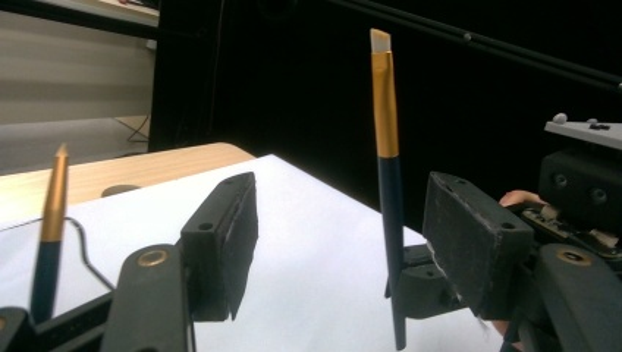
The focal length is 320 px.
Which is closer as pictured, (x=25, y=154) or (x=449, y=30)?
(x=449, y=30)

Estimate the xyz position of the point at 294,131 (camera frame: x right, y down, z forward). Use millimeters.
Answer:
(-70, -183, 1299)

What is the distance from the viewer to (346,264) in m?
0.342

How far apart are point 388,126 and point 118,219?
0.912ft

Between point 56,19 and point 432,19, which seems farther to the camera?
point 432,19

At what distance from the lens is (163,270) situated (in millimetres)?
61

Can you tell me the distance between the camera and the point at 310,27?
1.190m

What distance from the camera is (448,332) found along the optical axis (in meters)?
0.299

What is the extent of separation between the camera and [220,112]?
148.1 centimetres

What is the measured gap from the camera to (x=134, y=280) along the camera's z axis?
58 millimetres

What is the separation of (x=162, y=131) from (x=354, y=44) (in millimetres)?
854

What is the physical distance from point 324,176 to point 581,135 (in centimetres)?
111.7

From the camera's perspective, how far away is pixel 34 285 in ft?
0.404

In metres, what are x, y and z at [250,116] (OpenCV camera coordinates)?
(-0.269, -0.262, 1.400)

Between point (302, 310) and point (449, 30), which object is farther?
point (449, 30)

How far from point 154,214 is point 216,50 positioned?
1140mm

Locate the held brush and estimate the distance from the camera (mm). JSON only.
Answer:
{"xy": [386, 110], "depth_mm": 108}

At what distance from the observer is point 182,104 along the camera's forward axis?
1330mm
